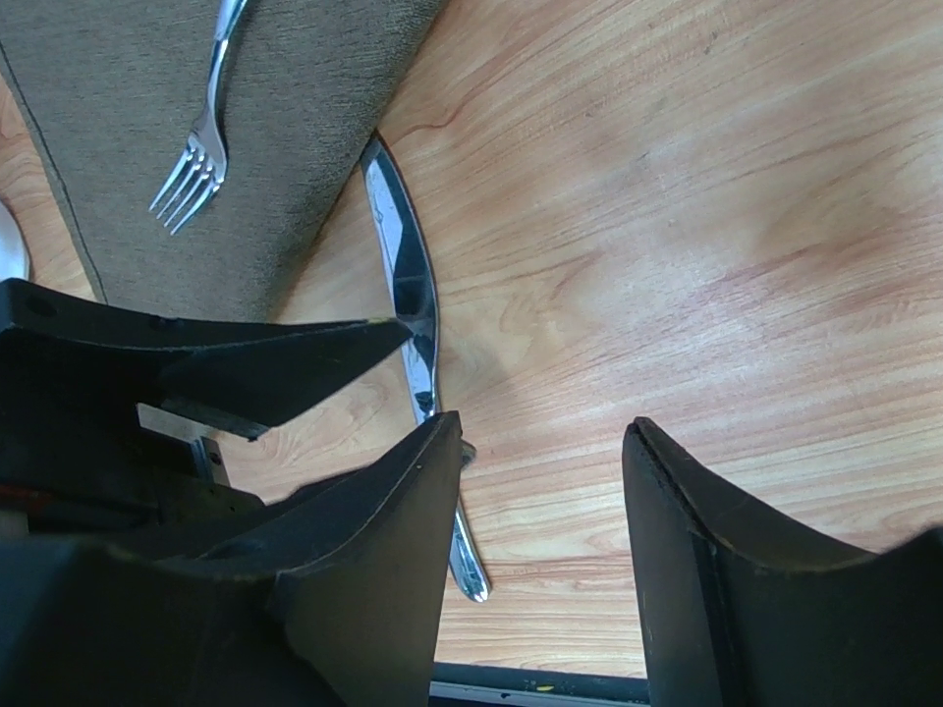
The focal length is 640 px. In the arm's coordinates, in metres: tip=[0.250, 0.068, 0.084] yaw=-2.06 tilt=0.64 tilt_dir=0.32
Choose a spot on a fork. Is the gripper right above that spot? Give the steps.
Fork: pixel (197, 175)
Spot straight below the gripper: (646, 315)
Gap right in the picture ≈ -0.210 m
Gap up in the picture ≈ 0.030 m
Picture right, in the arm's axes = (cos(yaw), sin(yaw)) = (cos(-2.06), sin(-2.06)) = (-0.470, -0.883)
Picture up, in the arm's axes = (-sin(yaw), cos(yaw)) = (0.883, -0.470)
Move = gap right × picture right + gap up × picture up = -0.210 × (-0.470, -0.883) + 0.030 × (0.883, -0.470) = (0.125, 0.171) m
Goal = tip + move = (0.250, 0.068) + (0.125, 0.171) = (0.375, 0.239) m
Length of the move = √(0.125² + 0.171²) = 0.212 m
Lined up (within 0.02 m)? 0.212 ≥ 0.02, so no
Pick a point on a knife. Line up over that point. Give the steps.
Knife: pixel (407, 261)
Spot straight below the gripper: (646, 315)
Gap right in the picture ≈ -0.097 m
Gap up in the picture ≈ 0.005 m
Picture right, in the arm's axes = (cos(yaw), sin(yaw)) = (cos(-2.06), sin(-2.06)) = (-0.470, -0.883)
Picture up, in the arm's axes = (-sin(yaw), cos(yaw)) = (0.883, -0.470)
Move = gap right × picture right + gap up × picture up = -0.097 × (-0.470, -0.883) + 0.005 × (0.883, -0.470) = (0.050, 0.083) m
Goal = tip + move = (0.250, 0.068) + (0.050, 0.083) = (0.300, 0.151) m
Length of the move = √(0.050² + 0.083²) = 0.097 m
Lined up before the move (within 0.02 m)? 0.097 ≥ 0.02, so no
